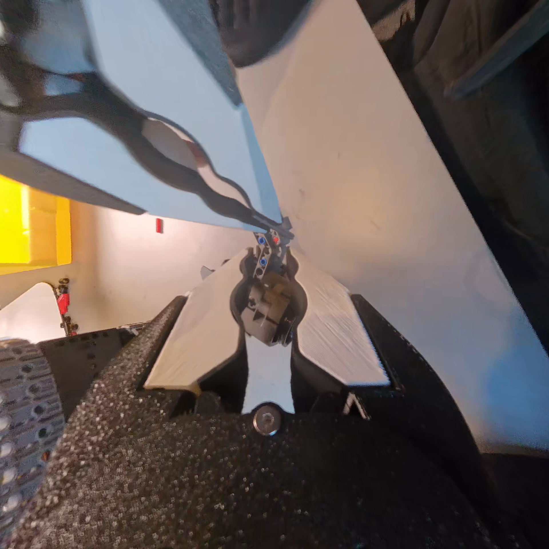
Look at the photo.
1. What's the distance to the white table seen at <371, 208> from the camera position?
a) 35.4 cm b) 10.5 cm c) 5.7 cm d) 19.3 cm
d) 19.3 cm
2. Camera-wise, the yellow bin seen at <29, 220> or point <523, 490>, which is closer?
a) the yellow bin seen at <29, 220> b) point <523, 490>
b) point <523, 490>
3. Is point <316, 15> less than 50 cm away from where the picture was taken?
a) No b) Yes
b) Yes
